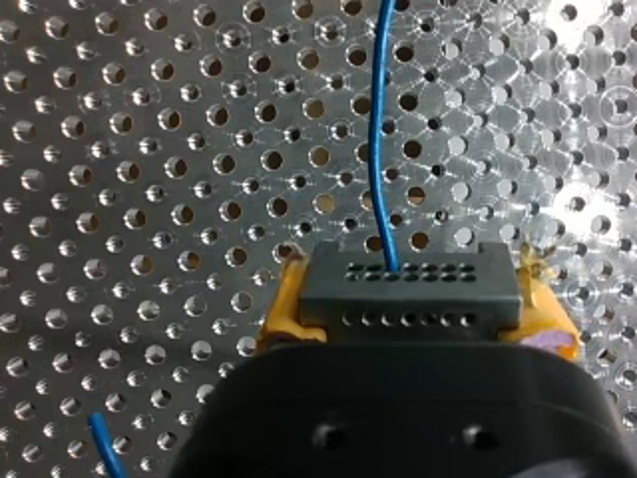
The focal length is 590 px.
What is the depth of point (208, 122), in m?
0.25
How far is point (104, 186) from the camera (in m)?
0.25
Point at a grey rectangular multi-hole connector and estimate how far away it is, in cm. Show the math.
Location: (448, 299)
Opposite edges: (303, 290), (518, 290)
Size in the image = 518 − 303 = 215 px
True size ≈ 4.1 cm
Distance = focal length × true size / size in the image = 590 × 4.1 / 215 = 11.3 cm
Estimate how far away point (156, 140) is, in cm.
25.1
